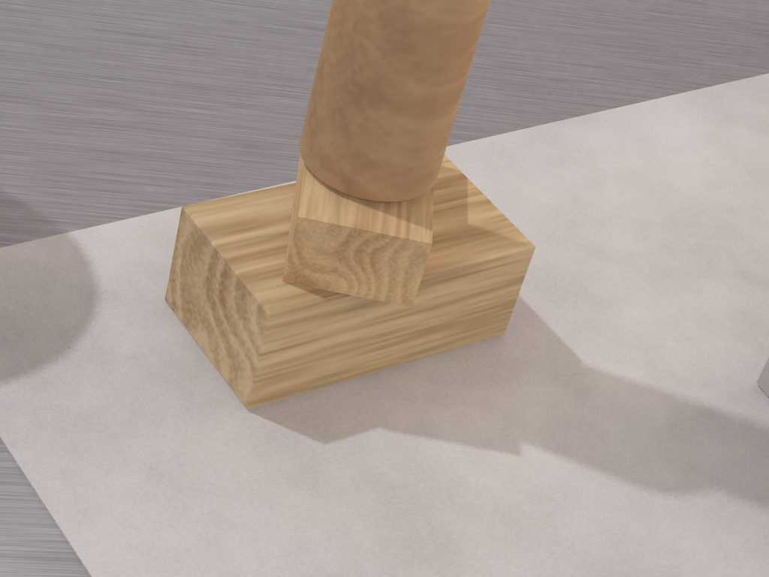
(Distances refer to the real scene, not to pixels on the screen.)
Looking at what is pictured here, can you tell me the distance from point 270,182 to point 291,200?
63 mm

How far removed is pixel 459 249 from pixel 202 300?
0.069 m

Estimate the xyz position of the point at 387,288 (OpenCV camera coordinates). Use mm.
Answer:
(1, 0, 409)

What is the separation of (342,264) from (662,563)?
0.356 ft

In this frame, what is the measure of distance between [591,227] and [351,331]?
0.401 feet

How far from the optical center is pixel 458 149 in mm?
532

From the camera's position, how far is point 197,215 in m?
0.422

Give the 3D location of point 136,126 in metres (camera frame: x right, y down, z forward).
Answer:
(-0.075, -0.049, 0.503)

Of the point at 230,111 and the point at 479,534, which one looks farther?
the point at 230,111

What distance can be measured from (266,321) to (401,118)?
5.9 centimetres

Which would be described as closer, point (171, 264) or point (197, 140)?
point (171, 264)

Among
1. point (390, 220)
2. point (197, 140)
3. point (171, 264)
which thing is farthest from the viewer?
point (197, 140)

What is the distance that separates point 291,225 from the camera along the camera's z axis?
41.8 cm

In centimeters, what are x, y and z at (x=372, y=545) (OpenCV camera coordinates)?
(-0.3, 6.1, 39.3)

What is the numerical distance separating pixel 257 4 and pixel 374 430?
207 millimetres

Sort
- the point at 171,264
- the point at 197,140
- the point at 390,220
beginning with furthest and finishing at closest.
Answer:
the point at 197,140 > the point at 171,264 > the point at 390,220

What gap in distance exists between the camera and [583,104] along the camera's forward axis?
0.573 m

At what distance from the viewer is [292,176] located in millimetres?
502

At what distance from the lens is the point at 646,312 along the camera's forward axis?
488 millimetres

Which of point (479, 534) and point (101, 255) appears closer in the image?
point (479, 534)

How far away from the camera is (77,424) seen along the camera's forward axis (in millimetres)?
402

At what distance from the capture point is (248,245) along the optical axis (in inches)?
16.41

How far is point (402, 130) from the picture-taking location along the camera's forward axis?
1.289 ft
